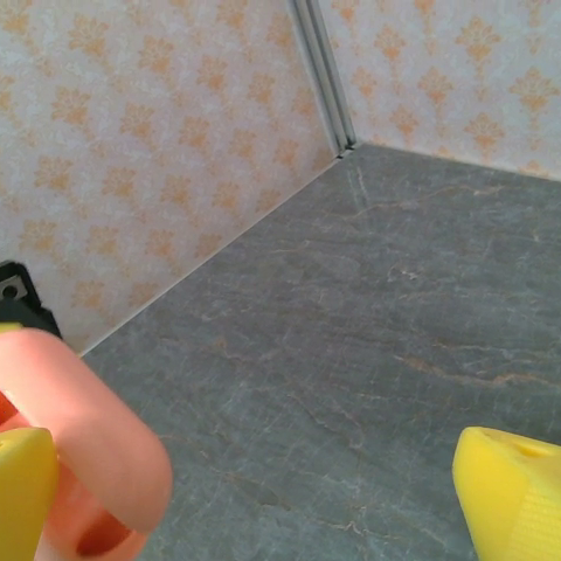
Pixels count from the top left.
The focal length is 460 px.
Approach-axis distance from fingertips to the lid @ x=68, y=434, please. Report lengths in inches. 0.2
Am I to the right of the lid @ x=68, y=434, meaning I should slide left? Yes
